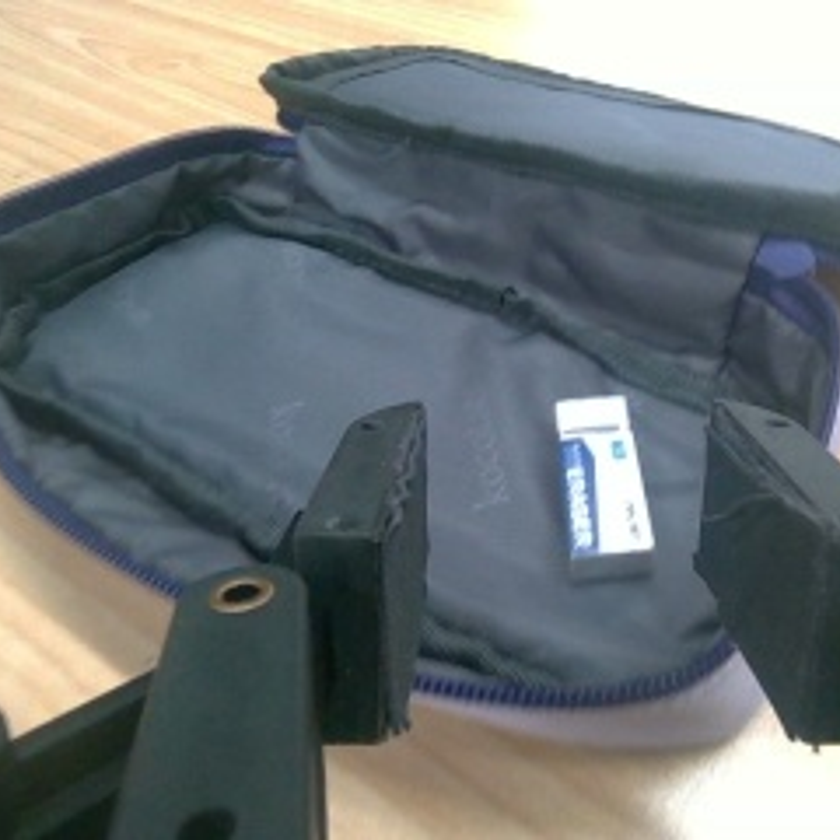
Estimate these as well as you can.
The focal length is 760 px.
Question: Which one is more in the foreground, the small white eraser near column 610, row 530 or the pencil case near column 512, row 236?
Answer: The closer one is the small white eraser.

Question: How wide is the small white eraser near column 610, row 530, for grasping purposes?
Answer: About 17 mm.

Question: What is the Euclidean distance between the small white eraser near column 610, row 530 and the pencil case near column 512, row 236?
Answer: Roughly 102 mm.

